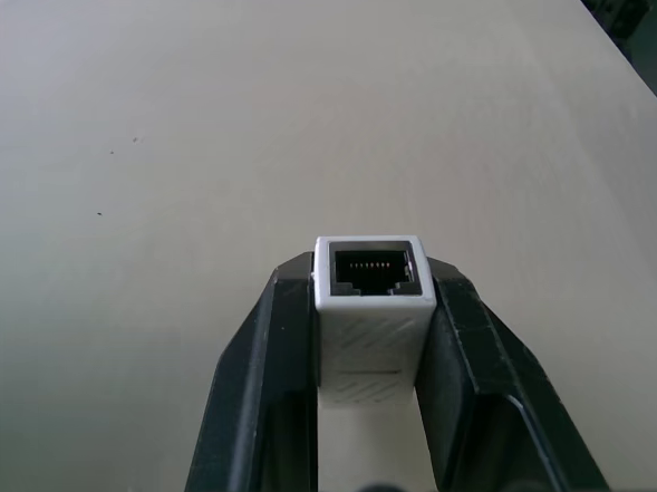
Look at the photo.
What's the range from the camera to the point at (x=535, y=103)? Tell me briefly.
18.6 cm or so.

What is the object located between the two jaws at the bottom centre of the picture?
A white network cable coupler

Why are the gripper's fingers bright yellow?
The gripper's fingers are black, not bright yellow.

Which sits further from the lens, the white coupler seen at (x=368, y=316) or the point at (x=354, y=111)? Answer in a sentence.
I'd go with the point at (x=354, y=111).

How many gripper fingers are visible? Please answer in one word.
Two

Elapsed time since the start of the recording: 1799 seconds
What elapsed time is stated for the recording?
1799 seconds

